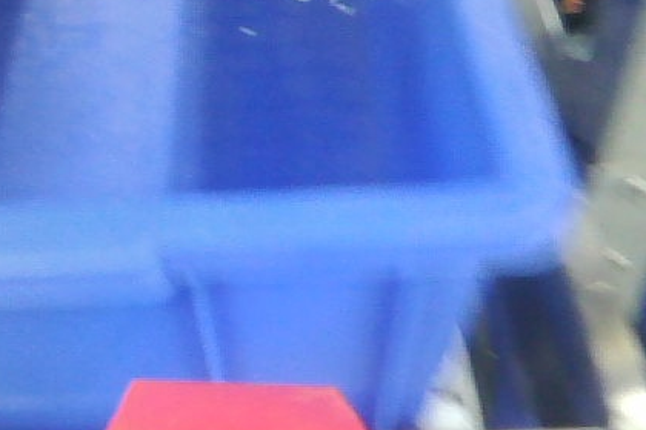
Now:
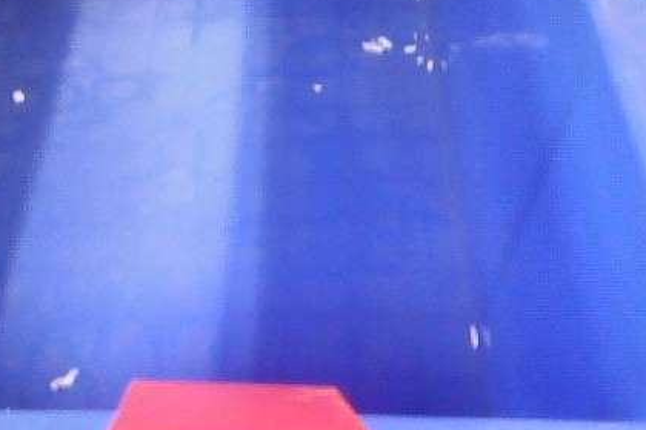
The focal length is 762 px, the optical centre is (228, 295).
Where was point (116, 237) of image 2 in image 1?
[70, 161]
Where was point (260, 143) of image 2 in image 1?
[198, 80]
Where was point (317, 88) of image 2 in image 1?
[248, 32]
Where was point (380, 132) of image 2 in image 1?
[303, 67]
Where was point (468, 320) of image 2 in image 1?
hidden
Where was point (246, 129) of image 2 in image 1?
[185, 68]
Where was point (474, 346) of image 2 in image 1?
hidden
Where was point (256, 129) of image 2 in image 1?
[193, 68]
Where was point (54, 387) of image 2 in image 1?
hidden
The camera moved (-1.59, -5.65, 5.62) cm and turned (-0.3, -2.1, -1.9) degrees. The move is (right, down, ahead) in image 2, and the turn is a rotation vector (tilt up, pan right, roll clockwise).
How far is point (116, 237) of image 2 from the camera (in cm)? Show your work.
Same point in image 1: (70, 161)
Lens distortion: small
Without the rotation = (70, 161) rotated by (0.3, 2.1, 1.9) degrees = (103, 153)
Parallax in y = 153 - 237 = -84 px
Pixels from centre = 153 - 295 = -142 px
Depth = (focal length · move down - pixels from centre · move ahead) / parallax = (762 · (-5.65) - (-142) · 5.62) / (-84) = (-4305.3 - (-798.04)) / (-84) = -3507.26 / (-84) = 41.8 cm
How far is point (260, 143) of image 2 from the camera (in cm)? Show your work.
Same point in image 1: (198, 80)
Lens distortion: small
Without the rotation = (198, 80) rotated by (0.3, 2.1, 1.9) degrees = (233, 75)
Parallax in y = 75 - 143 = -68 px
Pixels from centre = 75 - 295 = -220 px
Depth = (focal length · move down - pixels from centre · move ahead) / parallax = (762 · (-5.65) - (-220) · 5.62) / (-68) = (-4305.3 - (-1236.4)) / (-68) = -3068.9 / (-68) = 45.1 cm
